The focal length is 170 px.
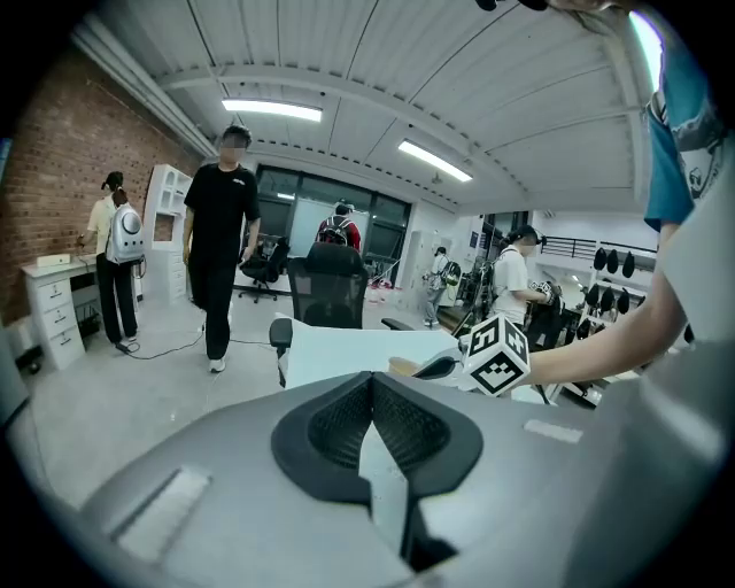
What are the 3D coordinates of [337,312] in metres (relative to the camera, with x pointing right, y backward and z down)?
(-0.202, -1.047, 0.151)

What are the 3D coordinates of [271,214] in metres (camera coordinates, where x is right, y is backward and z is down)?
(-1.983, -3.063, -1.502)

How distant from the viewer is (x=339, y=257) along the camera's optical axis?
3.326ft

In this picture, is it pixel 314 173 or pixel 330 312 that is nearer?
pixel 330 312

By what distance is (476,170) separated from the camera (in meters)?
2.247

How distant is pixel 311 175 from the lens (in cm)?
314.9

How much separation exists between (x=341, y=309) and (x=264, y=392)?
958 millimetres

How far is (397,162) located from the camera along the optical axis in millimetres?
2692

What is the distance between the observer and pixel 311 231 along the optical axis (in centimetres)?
341.4

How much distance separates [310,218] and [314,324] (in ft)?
9.955

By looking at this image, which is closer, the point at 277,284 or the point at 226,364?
the point at 226,364

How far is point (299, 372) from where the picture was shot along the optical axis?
369 mm

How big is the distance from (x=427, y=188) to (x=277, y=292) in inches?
152.32

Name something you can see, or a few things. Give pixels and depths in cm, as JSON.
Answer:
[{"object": "tan dish", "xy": [405, 365], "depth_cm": 42.1}]

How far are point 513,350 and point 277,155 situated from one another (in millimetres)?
3892

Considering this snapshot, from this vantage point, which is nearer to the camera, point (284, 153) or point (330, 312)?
point (330, 312)

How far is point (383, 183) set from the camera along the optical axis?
10.597ft

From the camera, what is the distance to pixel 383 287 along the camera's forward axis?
3.820 meters
